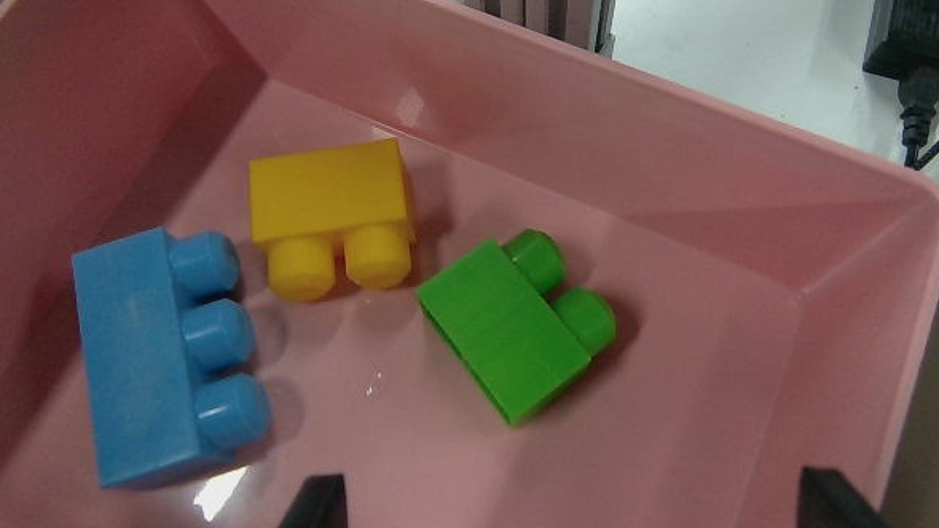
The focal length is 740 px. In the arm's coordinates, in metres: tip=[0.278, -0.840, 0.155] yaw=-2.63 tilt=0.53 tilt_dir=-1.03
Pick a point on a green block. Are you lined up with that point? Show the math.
Green block: pixel (522, 345)
Where the gripper would land: (554, 517)
Offset right in the image ≈ -0.011 m
Offset up in the image ≈ 0.060 m
Image right, in the arm's axes = (cos(yaw), sin(yaw)) = (cos(-2.63), sin(-2.63)) = (-0.872, -0.490)
Image up, in the arm's axes = (-sin(yaw), cos(yaw)) = (0.490, -0.872)
Move = offset right × image right + offset up × image up = -0.011 × (-0.872, -0.490) + 0.060 × (0.490, -0.872) = (0.039, -0.047) m
Goal = tip + move = (0.278, -0.840) + (0.039, -0.047) = (0.317, -0.887) m
Length of the move = √(0.039² + (-0.047)²) = 0.061 m
Lined up (within 0.02 m)? 0.061 ≥ 0.02, so no
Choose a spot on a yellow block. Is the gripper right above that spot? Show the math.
Yellow block: pixel (324, 204)
Where the gripper would land: (554, 517)
Offset right in the image ≈ -0.091 m
Offset up in the image ≈ 0.120 m
Image right, in the arm's axes = (cos(yaw), sin(yaw)) = (cos(-2.63), sin(-2.63)) = (-0.872, -0.490)
Image up, in the arm's axes = (-sin(yaw), cos(yaw)) = (0.490, -0.872)
Move = offset right × image right + offset up × image up = -0.091 × (-0.872, -0.490) + 0.120 × (0.490, -0.872) = (0.138, -0.060) m
Goal = tip + move = (0.278, -0.840) + (0.138, -0.060) = (0.416, -0.900) m
Length of the move = √(0.138² + (-0.060)²) = 0.150 m
Lined up (within 0.02 m)? 0.150 ≥ 0.02, so no
